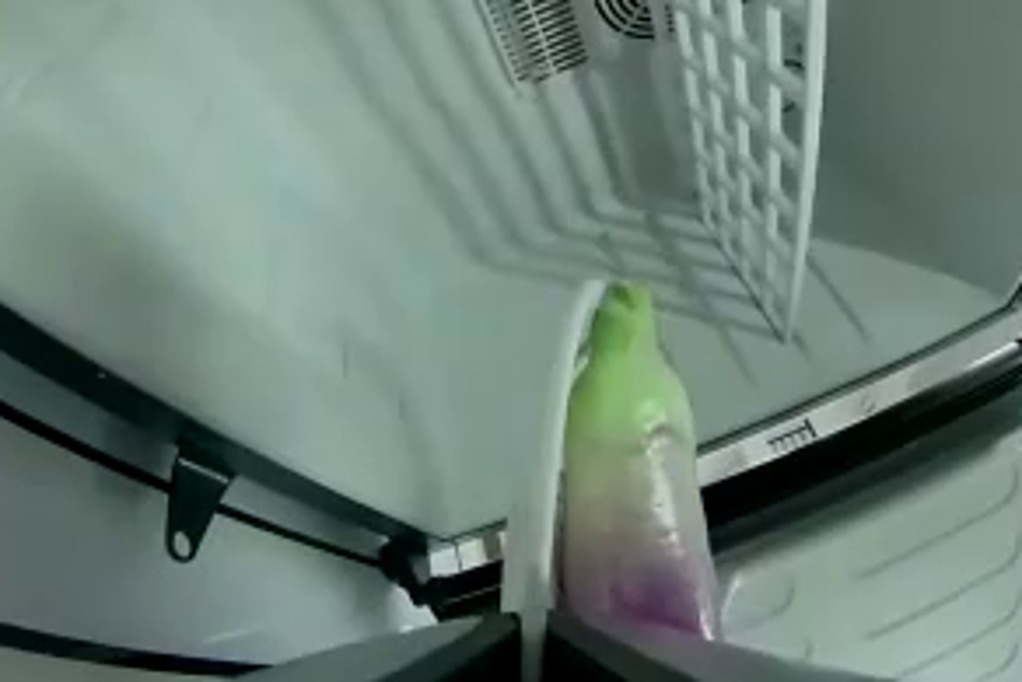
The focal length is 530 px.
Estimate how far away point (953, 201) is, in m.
0.281
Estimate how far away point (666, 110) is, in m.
0.358
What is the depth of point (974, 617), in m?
0.308
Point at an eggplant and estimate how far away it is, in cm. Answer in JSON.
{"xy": [628, 487], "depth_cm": 11.1}
